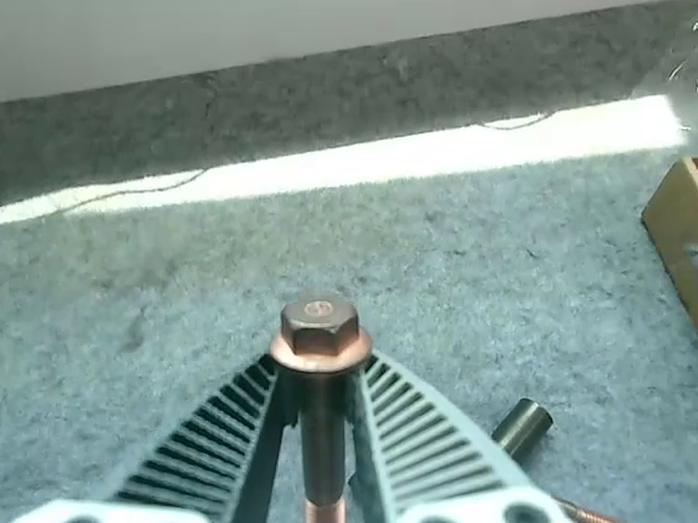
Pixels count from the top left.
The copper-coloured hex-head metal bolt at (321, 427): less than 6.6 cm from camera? no
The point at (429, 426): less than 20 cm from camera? yes
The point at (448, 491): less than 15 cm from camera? yes
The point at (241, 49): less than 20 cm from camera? no
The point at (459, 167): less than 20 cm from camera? no
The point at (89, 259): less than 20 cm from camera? no
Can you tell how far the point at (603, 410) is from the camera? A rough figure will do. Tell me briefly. The point at (603, 410) sits about 27 cm away.
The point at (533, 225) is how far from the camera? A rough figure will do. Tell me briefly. Roughly 34 cm from the viewpoint.
